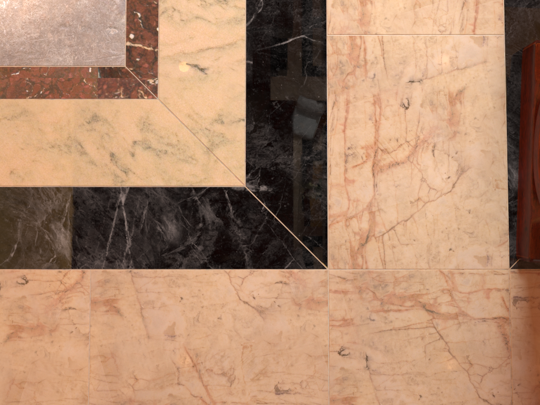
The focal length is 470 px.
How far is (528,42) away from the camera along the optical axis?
51.8 inches

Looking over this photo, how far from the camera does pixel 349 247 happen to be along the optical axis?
4.24 ft

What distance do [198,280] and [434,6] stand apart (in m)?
1.01

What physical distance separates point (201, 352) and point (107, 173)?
56 centimetres

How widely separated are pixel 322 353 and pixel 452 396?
373 millimetres

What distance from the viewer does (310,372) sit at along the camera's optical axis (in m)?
1.28

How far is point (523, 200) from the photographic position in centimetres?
127

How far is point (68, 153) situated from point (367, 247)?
87 centimetres

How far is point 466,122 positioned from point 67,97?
44.0 inches

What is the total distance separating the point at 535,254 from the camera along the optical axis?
1227mm

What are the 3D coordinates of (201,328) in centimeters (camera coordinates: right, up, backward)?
(-19, -40, -128)

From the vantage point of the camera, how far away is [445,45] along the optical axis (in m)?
1.32

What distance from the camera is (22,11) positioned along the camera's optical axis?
1.32 meters

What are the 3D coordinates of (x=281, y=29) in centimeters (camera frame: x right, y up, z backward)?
(3, 43, -132)

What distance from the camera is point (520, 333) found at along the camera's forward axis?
128 cm

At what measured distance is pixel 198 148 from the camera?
1.30 meters

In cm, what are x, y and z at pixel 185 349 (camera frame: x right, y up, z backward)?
(-23, -46, -128)

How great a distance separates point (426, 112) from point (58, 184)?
41.2 inches
